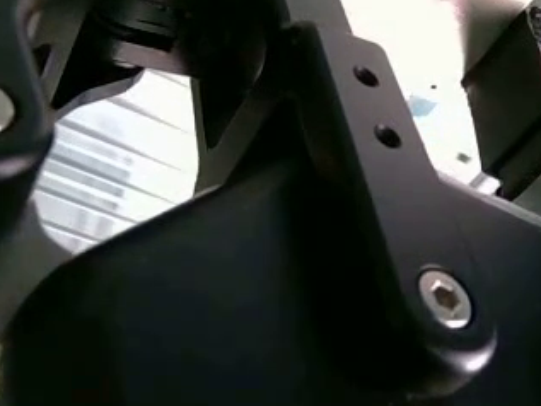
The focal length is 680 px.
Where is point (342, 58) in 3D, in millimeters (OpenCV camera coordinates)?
(10, -19, 89)

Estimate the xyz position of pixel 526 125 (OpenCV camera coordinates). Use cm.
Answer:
(5.4, -1.6, 13.6)

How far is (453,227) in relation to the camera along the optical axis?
76 mm

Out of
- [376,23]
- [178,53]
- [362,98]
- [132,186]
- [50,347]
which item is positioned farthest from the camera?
[132,186]

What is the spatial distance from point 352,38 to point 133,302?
4.9 cm

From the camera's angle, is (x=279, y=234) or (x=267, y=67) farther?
(x=267, y=67)

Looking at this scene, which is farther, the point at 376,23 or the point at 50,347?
the point at 376,23

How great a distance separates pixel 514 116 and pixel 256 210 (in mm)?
85

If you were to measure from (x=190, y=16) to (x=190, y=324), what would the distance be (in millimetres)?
62

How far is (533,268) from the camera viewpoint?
8.9cm

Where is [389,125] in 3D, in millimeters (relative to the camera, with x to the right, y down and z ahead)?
(15, -10, 84)

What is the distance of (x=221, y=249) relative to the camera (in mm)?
73

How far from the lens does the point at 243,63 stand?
110 millimetres

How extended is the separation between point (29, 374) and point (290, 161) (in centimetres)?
3.9

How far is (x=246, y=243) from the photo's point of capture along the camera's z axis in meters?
0.074

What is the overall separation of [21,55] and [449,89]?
11.7 centimetres

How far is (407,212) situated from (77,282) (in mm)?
34

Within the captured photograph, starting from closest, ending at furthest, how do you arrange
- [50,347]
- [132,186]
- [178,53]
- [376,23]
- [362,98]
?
1. [50,347]
2. [362,98]
3. [178,53]
4. [376,23]
5. [132,186]

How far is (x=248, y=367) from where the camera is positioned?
65 mm

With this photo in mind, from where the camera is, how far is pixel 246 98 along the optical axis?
0.344 ft

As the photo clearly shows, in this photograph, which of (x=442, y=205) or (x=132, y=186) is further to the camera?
(x=132, y=186)

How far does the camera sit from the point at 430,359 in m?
0.064

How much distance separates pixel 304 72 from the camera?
3.50 inches
